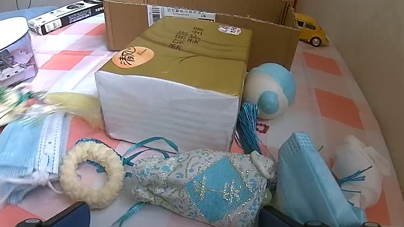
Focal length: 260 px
1. Estimate how far the yellow toy car located at column 311, row 28 lies from the blue patterned sachet located at column 205, row 187 in the physical scene. Round it.
Approx. 0.38 m
2. Would the blue patterned sachet located at column 205, row 187 make it through a 0.02 m-wide passage?
No
3. Need to know how long the blue patterned sachet located at column 205, row 187 is before moving on. Round it.
Approx. 0.07 m
4. Which is farther from the spot the photo was taken from, the blue-white ball located at column 272, row 90 or the white cloth located at column 362, row 165?
The blue-white ball
